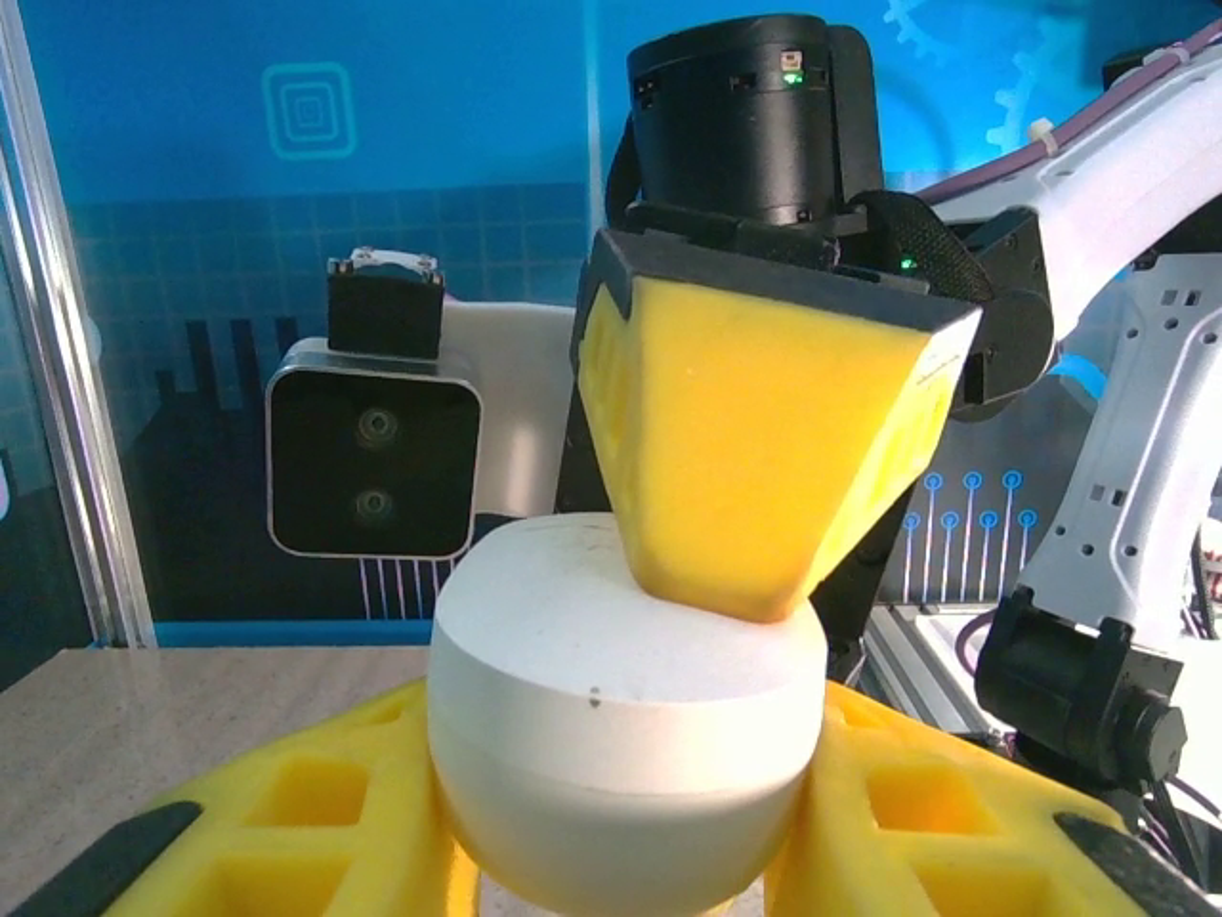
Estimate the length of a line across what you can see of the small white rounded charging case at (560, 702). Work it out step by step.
Real span ~ 3.7 cm
Opposite edges: (432, 643), (791, 809)
Span in pixels = sqrt((791 - 432)**2 + (809 - 643)**2) = 396 px
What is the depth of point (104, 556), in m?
0.72
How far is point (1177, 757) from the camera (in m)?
0.36
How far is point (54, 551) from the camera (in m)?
0.69
